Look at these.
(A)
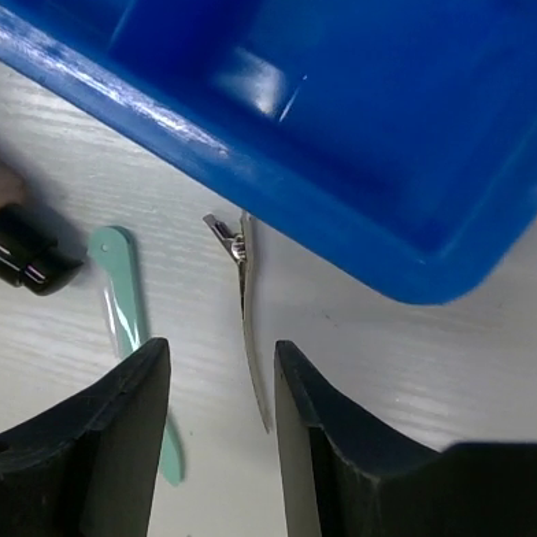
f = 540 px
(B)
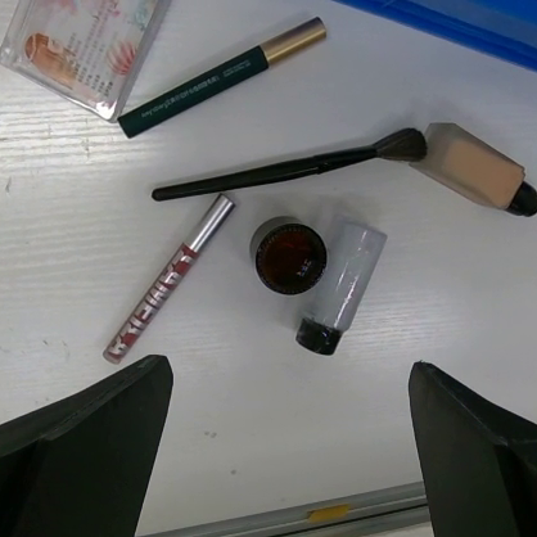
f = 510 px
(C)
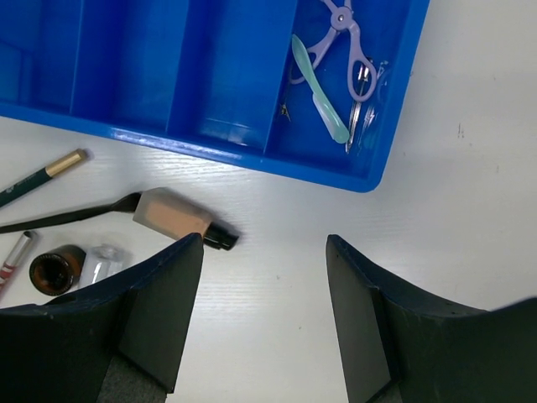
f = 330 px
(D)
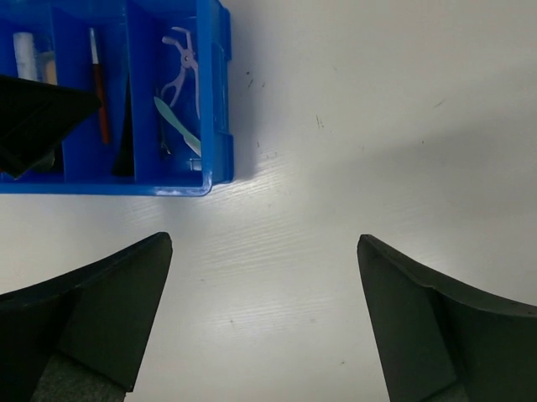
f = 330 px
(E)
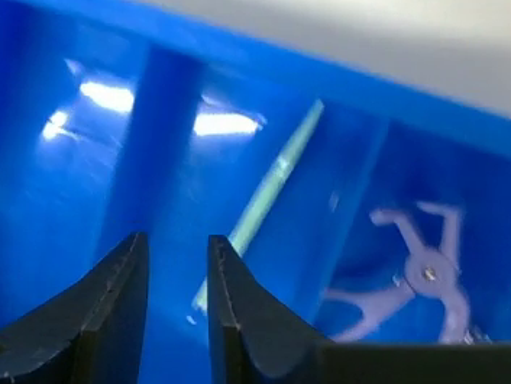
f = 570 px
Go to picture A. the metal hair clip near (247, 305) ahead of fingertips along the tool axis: 36mm
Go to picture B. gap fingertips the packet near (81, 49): 226mm
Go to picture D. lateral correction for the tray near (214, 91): Left
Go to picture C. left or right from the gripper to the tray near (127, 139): Left
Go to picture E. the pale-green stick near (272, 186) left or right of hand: Right
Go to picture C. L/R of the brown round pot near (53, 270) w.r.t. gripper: Left
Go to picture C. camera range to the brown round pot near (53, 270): 328mm
